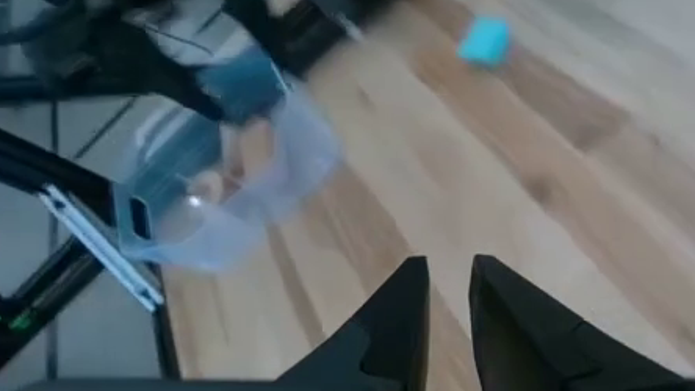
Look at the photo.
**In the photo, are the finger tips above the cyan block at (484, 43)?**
No.

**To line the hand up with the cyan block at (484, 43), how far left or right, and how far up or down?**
Right: 52 mm and up: 28 mm.

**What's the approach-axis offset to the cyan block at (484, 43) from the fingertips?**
311 mm.

